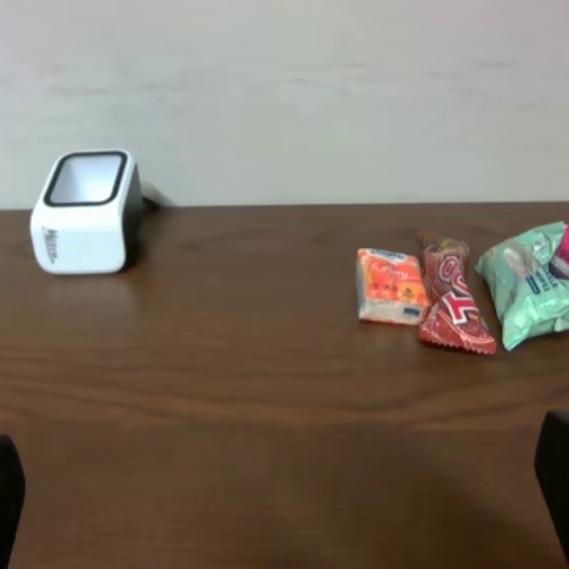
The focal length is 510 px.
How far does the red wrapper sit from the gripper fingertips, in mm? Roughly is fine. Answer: Measured at the fingertips, my distance to the red wrapper is 300 millimeters.
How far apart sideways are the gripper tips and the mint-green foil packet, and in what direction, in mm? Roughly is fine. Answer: Taken left-right from the claw, the mint-green foil packet is located 195 millimeters right.
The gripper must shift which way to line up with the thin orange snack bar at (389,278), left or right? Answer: The side of the gripper that the thin orange snack bar at (389,278) is on is the right.
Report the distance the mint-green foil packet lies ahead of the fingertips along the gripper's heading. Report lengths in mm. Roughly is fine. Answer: Moving straight along its axis, the tool tip reaches the level of the mint-green foil packet after 255 millimeters.
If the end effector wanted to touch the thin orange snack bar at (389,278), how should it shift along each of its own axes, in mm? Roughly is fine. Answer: In the end effector's own frame, reaching the thin orange snack bar at (389,278) takes a move of 97 millimeters right, 95 millimeters down and 299 millimeters forward.
